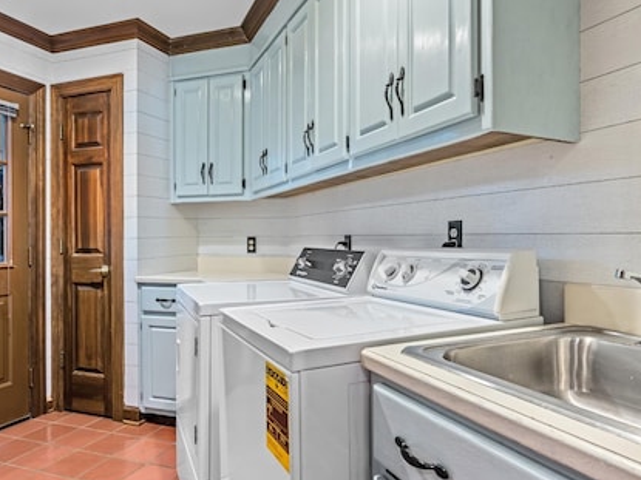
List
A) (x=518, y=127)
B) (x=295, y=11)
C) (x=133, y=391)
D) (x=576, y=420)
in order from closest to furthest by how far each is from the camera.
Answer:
(x=576, y=420) < (x=518, y=127) < (x=295, y=11) < (x=133, y=391)

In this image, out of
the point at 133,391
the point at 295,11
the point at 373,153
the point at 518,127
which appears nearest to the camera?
the point at 518,127

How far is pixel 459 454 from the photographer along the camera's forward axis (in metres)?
0.74

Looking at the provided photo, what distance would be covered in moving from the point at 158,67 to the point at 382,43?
2.16 m

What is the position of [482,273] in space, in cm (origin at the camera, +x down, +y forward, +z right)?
(9, 130, 45)

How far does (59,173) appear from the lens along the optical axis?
10.3 ft

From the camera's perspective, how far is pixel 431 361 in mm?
892

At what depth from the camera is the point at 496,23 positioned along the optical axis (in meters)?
1.15

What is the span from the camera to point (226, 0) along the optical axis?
9.03ft

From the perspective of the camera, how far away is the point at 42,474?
7.56 ft

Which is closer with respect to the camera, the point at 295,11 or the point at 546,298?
the point at 546,298

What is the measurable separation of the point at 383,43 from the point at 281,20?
1.11 meters

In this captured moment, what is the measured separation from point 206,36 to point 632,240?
284cm

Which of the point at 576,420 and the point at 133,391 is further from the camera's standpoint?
the point at 133,391

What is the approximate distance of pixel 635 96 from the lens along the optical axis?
3.83 feet

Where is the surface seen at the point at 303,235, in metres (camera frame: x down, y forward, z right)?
(-0.03, 2.92, -0.10)

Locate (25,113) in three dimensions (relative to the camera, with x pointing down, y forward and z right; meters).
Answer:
(-0.79, 3.08, -1.85)

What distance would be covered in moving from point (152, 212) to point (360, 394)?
251cm

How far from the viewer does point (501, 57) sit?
1159mm

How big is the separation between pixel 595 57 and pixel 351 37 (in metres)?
0.81

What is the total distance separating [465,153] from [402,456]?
1033 mm

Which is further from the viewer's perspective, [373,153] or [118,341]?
[118,341]

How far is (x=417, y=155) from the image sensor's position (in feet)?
4.86
